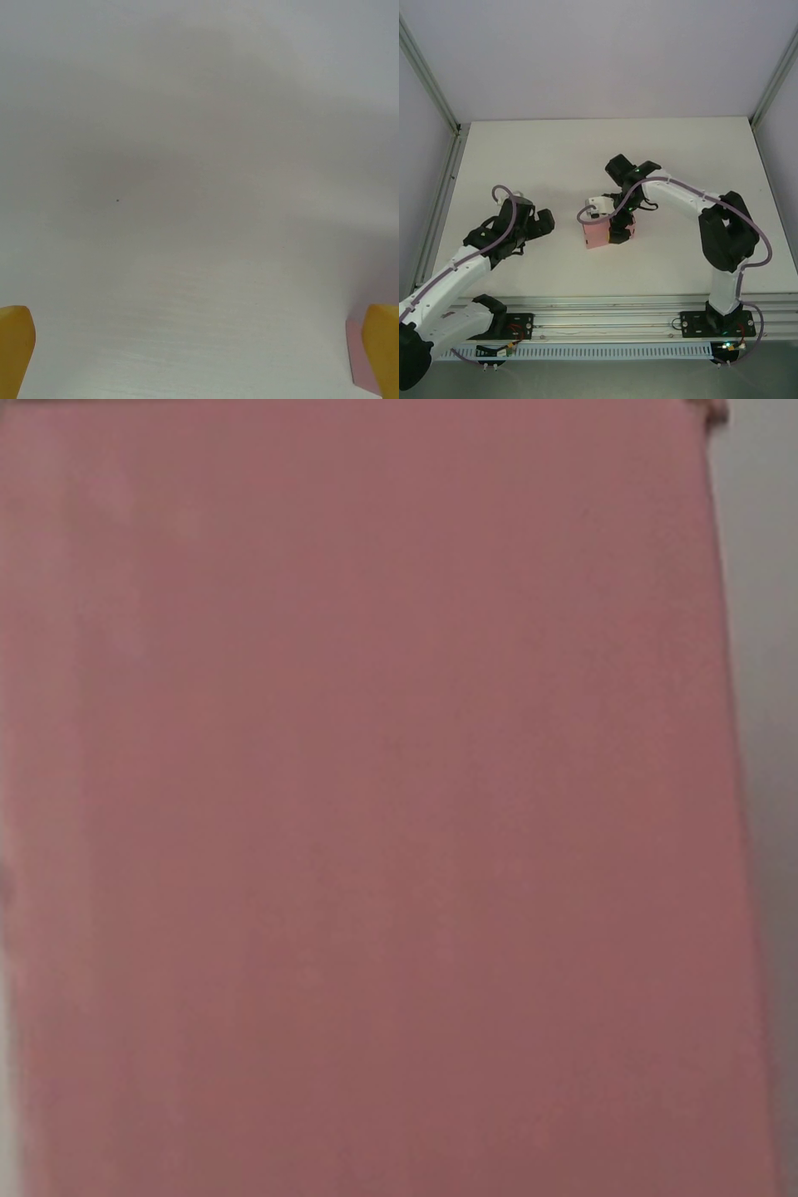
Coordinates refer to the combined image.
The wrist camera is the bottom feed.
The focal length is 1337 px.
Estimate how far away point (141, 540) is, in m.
0.07
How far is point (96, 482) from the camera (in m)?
0.07
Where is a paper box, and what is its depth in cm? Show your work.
Position in the image: (390, 1079)
Edge pixels: (23, 1099), (761, 1039)
Size in the image = √((761 - 23)² + (1099 - 1039)²) = 740 px
Real size ≈ 4.0 cm
Distance = focal length · real size / size in the image = 1337 · 4.0 / 740 = 7.2 cm
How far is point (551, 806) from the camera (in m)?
0.07
